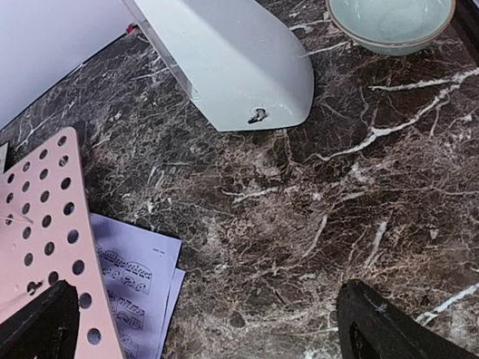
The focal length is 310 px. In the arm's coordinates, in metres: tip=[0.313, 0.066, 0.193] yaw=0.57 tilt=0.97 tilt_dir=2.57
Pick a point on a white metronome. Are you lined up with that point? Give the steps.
White metronome: pixel (238, 62)
Where the gripper would land if lowered straight down: (320, 276)
Offset right in the picture ≈ -0.020 m
Offset up in the picture ≈ 0.156 m
Picture right, in the arm's axes = (cos(yaw), sin(yaw)) = (cos(0.57), sin(0.57)) = (0.842, 0.540)
Picture up, in the arm's axes = (-sin(yaw), cos(yaw)) = (-0.540, 0.842)
Move = offset right × picture right + offset up × picture up = -0.020 × (0.842, 0.540) + 0.156 × (-0.540, 0.842) = (-0.101, 0.121) m
New position = tip + move = (0.313, 0.066) + (-0.101, 0.121) = (0.212, 0.187) m
Distance to move = √((-0.101)² + 0.121²) = 0.158 m
Lined up (within 0.02 m)? 0.158 ≥ 0.02, so no
